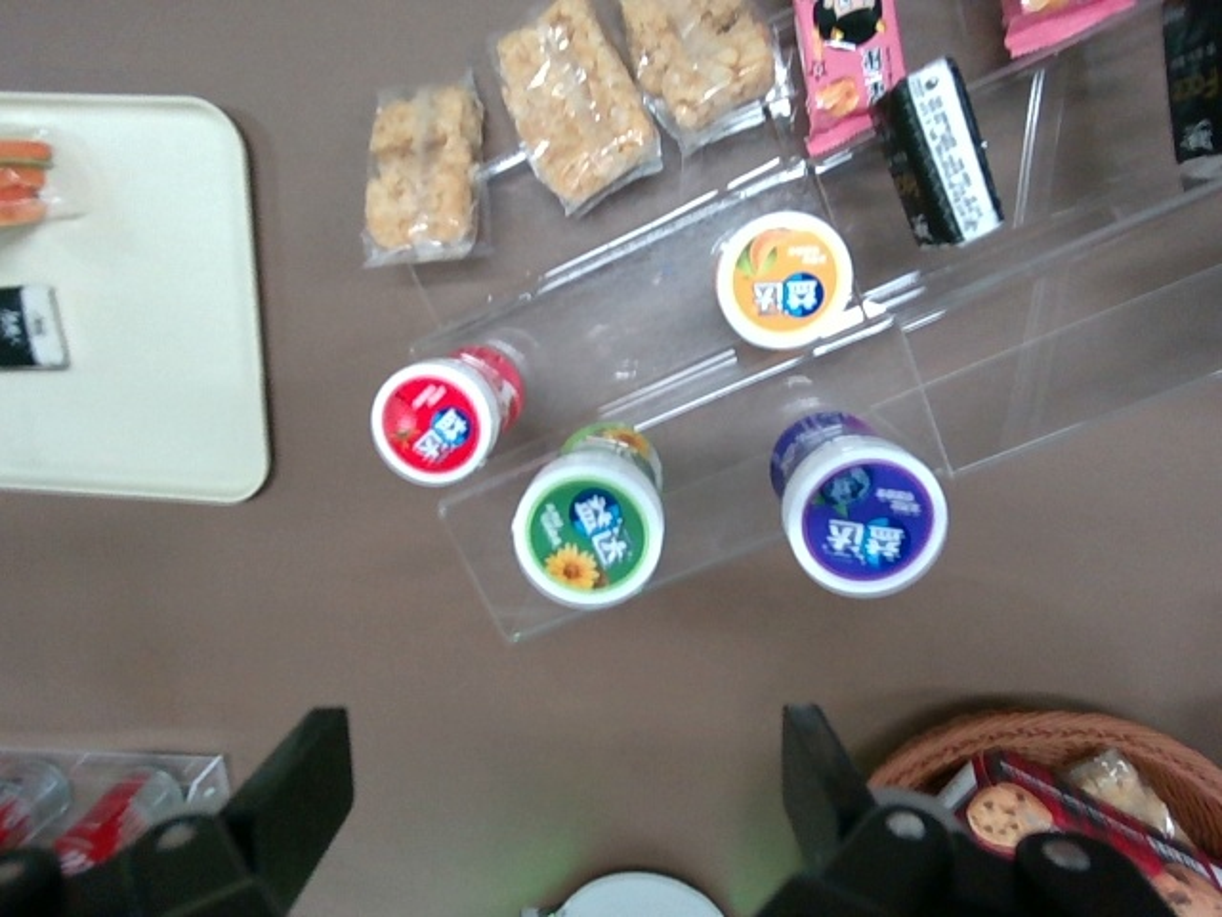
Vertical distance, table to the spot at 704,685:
0.000 m
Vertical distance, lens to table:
0.478 m
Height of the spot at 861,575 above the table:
0.230 m
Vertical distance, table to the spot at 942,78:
0.144 m
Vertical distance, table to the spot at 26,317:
0.028 m
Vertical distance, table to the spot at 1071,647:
0.000 m
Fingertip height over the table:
0.341 m
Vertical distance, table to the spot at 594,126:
0.046 m
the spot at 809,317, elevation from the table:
0.168 m
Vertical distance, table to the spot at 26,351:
0.029 m
